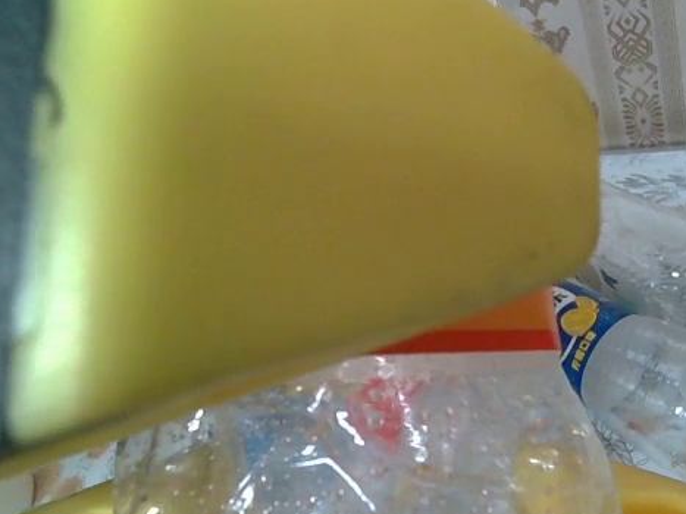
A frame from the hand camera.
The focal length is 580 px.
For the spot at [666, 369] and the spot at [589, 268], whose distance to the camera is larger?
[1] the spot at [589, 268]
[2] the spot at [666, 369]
1

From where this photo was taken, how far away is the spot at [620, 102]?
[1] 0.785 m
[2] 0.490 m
2

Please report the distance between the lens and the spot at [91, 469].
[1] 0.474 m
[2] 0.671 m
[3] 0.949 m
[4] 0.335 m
1

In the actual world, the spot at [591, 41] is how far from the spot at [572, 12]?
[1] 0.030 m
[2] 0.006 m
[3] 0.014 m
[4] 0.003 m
1

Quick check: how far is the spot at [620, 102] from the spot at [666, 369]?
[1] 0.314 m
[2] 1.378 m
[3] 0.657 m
1

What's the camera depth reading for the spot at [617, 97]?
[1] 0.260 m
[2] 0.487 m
2

